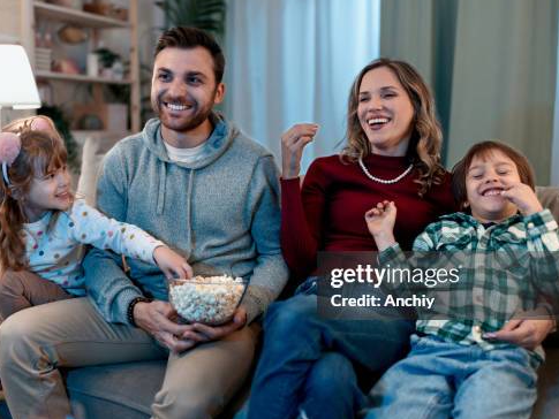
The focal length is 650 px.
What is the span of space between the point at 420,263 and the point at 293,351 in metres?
0.39

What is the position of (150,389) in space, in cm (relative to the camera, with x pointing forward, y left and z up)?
(139, 28, -39)

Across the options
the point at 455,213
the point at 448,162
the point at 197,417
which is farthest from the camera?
the point at 448,162

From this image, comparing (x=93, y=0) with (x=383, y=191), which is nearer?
(x=383, y=191)

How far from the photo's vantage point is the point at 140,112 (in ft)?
13.1

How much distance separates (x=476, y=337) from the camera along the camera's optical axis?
128 centimetres

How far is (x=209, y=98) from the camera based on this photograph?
1626 millimetres

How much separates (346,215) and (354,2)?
6.95 feet

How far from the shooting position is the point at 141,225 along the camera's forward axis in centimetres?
162

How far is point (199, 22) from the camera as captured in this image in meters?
3.78

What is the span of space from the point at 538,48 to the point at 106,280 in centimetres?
218

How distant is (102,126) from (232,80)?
818 mm

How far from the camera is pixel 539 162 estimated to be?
2.87 metres

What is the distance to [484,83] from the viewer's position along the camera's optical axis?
9.53 ft

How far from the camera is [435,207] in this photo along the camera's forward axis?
1617 millimetres

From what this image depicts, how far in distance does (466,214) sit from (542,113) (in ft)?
5.15

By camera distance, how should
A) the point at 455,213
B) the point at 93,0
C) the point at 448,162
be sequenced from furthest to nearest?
the point at 93,0 > the point at 448,162 > the point at 455,213

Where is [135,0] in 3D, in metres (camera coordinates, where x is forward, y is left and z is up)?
(3.81, 0.85, 1.23)

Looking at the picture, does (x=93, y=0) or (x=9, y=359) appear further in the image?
(x=93, y=0)

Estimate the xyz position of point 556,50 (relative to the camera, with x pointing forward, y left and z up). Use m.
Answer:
(2.81, -1.17, 0.68)

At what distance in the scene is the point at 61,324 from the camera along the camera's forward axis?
1.45 metres

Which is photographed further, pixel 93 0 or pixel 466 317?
pixel 93 0

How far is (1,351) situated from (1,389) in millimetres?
250
